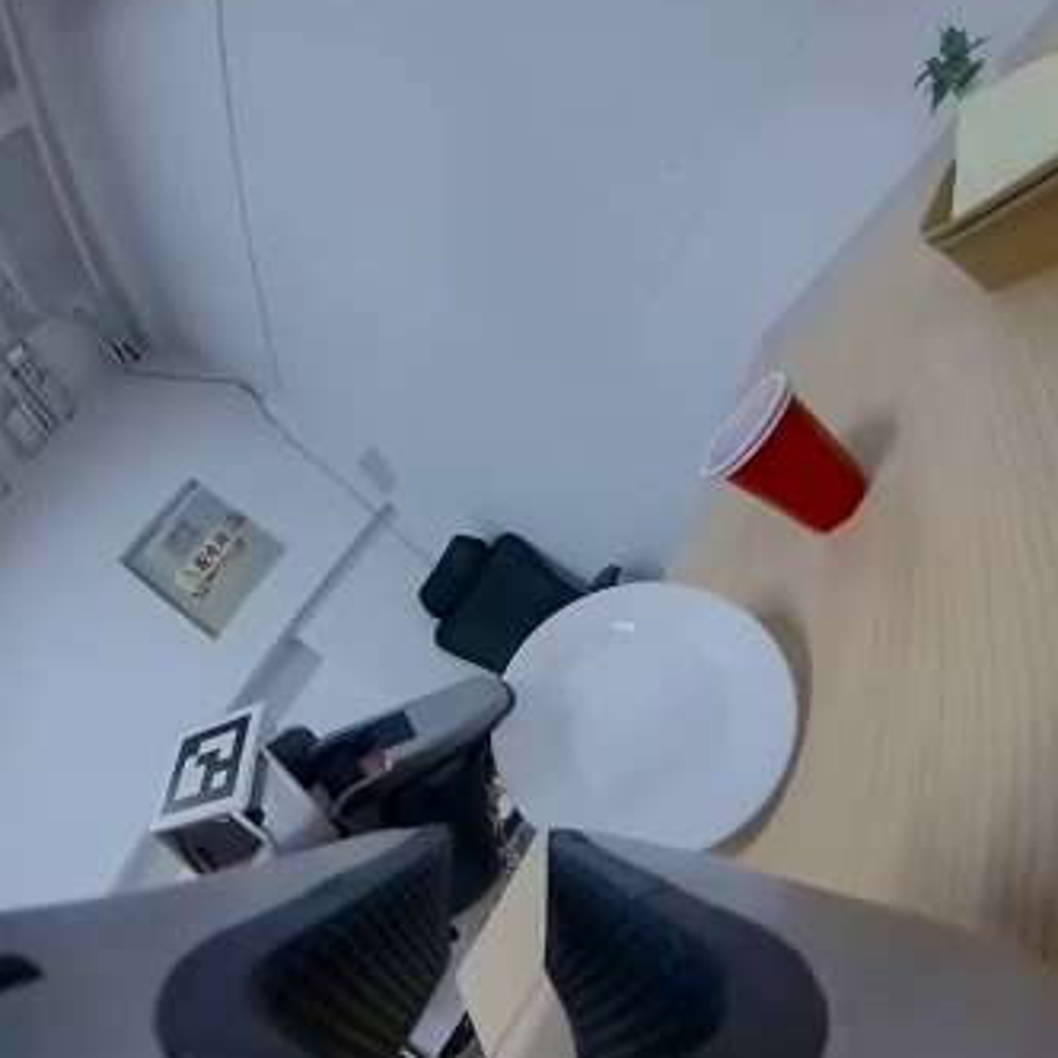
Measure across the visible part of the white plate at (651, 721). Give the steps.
True size ≈ 14.2 cm
Edge pixels: (514, 691), (794, 733)
Size in pixels = √((794 − 514)² + (733 − 691)²) = 283 px
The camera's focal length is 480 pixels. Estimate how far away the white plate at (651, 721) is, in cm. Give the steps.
Distance from the camera = focal length × true size ÷ size in pixels = 480 × 14.2 ÷ 283 = 24.1 cm
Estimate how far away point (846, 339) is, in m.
0.382
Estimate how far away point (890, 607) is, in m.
0.182
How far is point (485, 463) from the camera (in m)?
1.566
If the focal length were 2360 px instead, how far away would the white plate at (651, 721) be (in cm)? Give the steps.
Distance from the camera = focal length × true size ÷ size in pixels = 2360 × 14.2 ÷ 283 = 118.4 cm
